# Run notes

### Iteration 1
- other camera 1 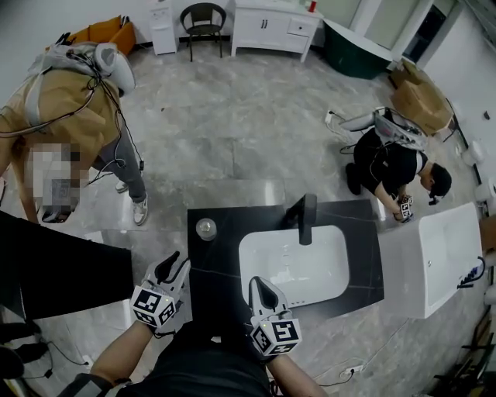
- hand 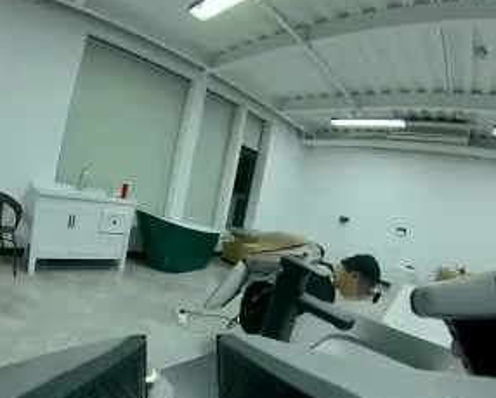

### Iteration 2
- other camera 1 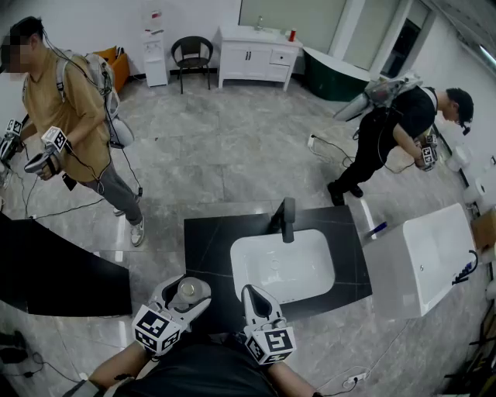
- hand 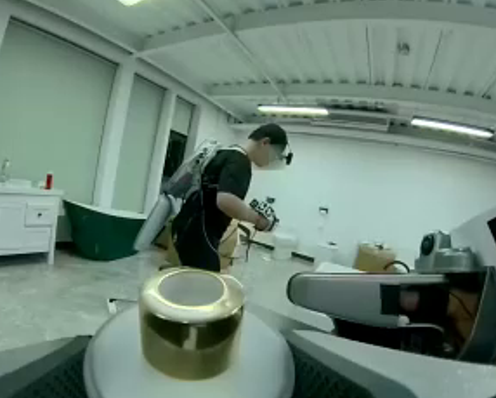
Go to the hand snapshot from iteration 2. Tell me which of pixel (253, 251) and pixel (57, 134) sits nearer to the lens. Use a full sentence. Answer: Between pixel (253, 251) and pixel (57, 134), the one closer to the camera is pixel (57, 134).
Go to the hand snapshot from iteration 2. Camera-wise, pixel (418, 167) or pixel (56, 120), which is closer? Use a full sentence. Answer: Comparing pixel (418, 167) and pixel (56, 120), the smaller distance from the camera belongs to pixel (56, 120).
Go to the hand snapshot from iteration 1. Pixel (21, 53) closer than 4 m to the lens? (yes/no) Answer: Yes.
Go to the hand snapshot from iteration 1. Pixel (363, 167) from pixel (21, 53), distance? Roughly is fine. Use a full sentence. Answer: Taking depth into account, pixel (363, 167) and pixel (21, 53) are 5.6 m apart.
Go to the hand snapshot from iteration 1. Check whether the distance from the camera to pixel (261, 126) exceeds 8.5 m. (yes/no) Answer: No.
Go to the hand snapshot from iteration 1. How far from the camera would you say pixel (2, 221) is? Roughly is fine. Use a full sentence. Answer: Pixel (2, 221) appears at a camera distance of 1.7 m.
